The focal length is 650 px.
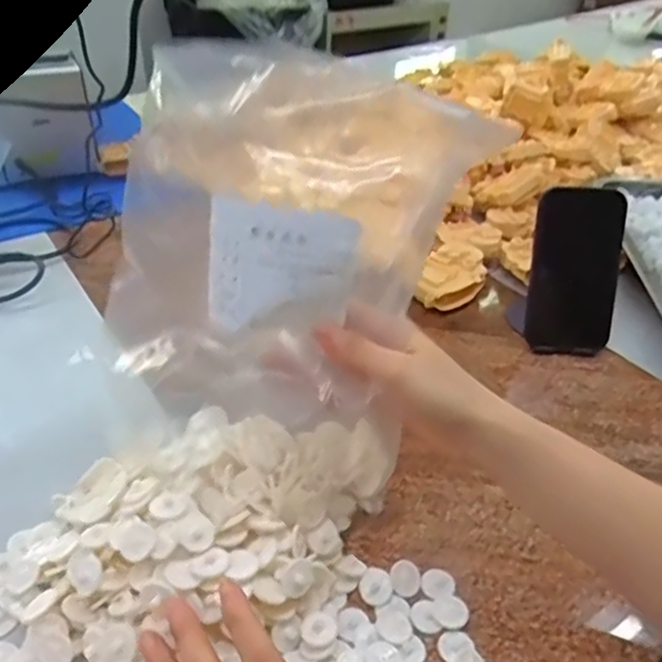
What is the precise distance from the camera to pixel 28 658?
0.38 meters

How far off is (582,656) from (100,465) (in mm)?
343

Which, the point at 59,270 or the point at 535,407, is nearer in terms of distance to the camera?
the point at 535,407

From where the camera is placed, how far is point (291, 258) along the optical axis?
38.2 cm

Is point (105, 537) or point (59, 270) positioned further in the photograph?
point (59, 270)

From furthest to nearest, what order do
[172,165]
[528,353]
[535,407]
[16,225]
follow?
1. [16,225]
2. [528,353]
3. [535,407]
4. [172,165]

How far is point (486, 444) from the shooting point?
1.248 feet

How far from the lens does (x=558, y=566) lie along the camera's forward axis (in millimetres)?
442

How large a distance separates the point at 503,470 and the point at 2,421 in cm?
43.0

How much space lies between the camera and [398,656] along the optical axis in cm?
38.3

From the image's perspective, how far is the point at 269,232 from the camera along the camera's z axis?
380 mm

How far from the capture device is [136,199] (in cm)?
39.5

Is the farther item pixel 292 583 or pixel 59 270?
pixel 59 270

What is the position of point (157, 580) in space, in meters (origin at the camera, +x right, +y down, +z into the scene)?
(-0.099, 0.142, 0.369)

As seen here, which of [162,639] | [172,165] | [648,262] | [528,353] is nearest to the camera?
[162,639]

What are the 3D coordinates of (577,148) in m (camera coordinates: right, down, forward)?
(0.355, -0.263, 0.933)

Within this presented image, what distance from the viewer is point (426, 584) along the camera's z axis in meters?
0.43

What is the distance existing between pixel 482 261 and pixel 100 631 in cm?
52.8

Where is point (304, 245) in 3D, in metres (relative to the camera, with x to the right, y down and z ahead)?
(-0.015, -0.050, 0.379)

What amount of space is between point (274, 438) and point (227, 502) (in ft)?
0.19

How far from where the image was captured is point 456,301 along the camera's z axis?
0.69m

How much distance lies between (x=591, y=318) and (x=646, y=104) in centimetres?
67.1

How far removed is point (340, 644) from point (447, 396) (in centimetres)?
16.4
